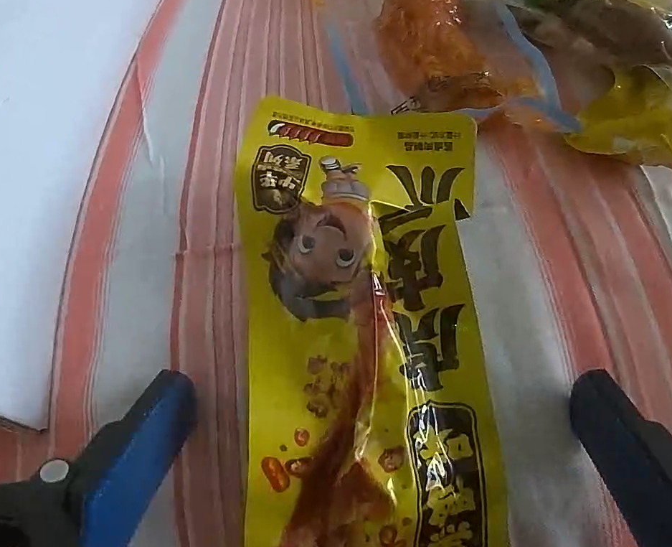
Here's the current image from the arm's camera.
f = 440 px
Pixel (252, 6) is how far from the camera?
213 millimeters

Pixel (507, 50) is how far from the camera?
150 millimeters

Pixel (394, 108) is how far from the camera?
159 millimeters

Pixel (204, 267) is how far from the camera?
136 millimeters

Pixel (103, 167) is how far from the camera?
163 millimeters

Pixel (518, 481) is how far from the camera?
97 millimeters

